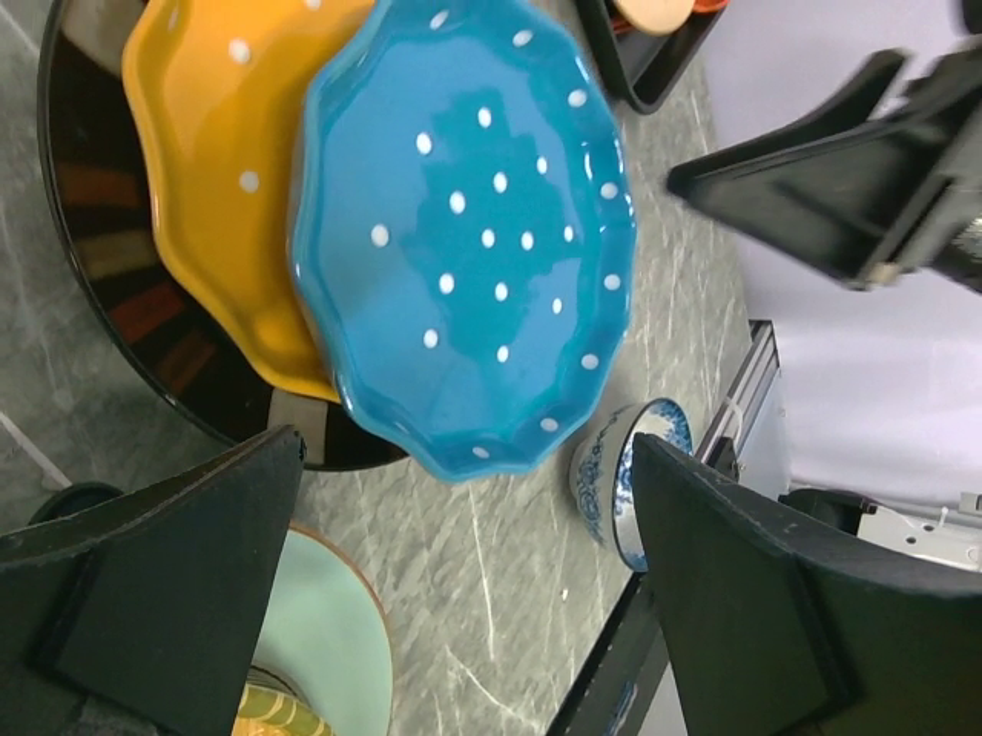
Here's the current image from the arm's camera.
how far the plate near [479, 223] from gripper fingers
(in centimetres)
I estimate 12.7 cm.
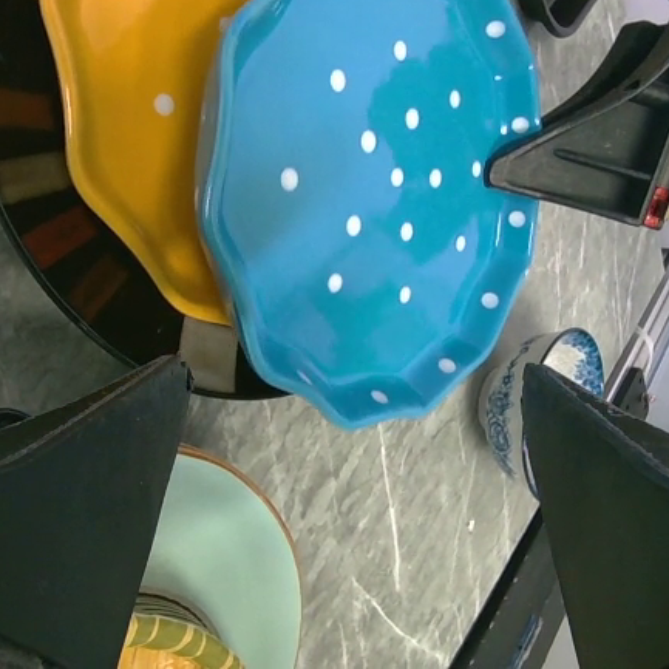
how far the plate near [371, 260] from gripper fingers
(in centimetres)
I estimate 11.0 cm.
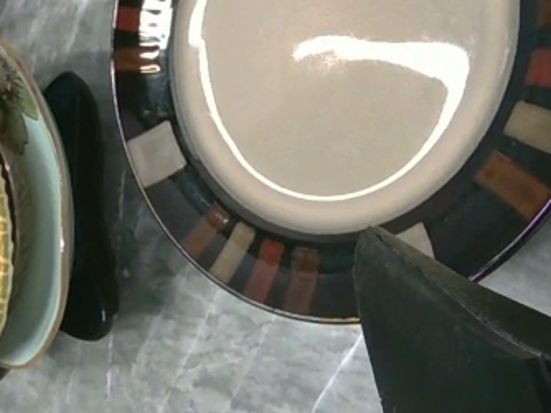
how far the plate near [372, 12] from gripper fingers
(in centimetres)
I estimate 14.4 cm.
